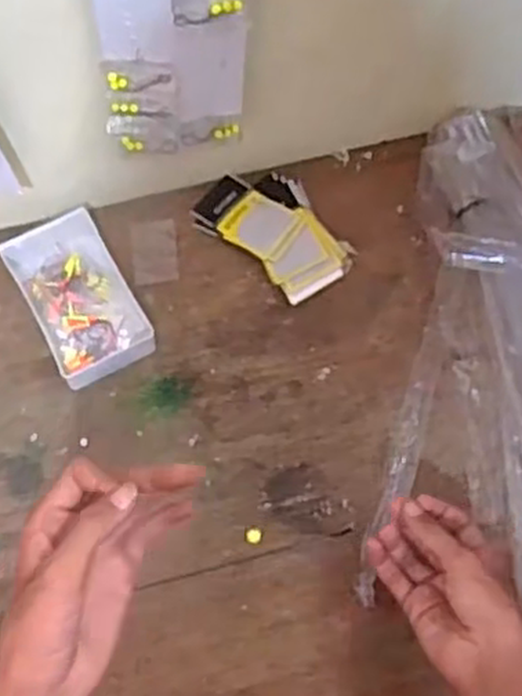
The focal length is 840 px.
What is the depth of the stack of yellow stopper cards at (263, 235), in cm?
73.5
